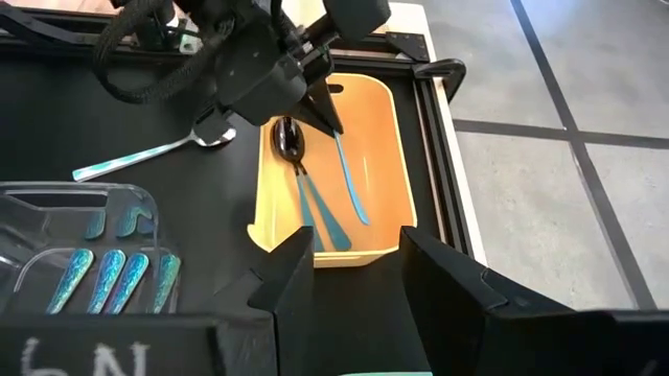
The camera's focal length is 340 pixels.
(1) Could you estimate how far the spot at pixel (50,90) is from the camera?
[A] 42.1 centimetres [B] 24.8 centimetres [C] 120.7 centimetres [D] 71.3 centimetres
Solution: [A] 42.1 centimetres
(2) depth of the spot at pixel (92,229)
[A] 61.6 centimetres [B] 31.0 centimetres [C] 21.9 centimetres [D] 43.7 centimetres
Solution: [B] 31.0 centimetres
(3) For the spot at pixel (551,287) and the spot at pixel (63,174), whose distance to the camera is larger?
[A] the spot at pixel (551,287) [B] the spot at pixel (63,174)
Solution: [A] the spot at pixel (551,287)
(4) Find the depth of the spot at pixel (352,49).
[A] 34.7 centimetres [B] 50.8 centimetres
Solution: [B] 50.8 centimetres
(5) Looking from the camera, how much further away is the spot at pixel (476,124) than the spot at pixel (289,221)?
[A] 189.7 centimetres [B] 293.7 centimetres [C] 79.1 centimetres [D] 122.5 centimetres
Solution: [D] 122.5 centimetres
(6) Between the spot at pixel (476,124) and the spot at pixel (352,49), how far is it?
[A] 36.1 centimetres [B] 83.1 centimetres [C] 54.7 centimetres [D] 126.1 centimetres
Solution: [D] 126.1 centimetres
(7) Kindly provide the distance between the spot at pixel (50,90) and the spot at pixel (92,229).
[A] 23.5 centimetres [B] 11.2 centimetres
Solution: [A] 23.5 centimetres
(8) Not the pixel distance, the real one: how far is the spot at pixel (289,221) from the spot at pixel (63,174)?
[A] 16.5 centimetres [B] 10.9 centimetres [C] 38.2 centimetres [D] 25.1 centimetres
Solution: [D] 25.1 centimetres
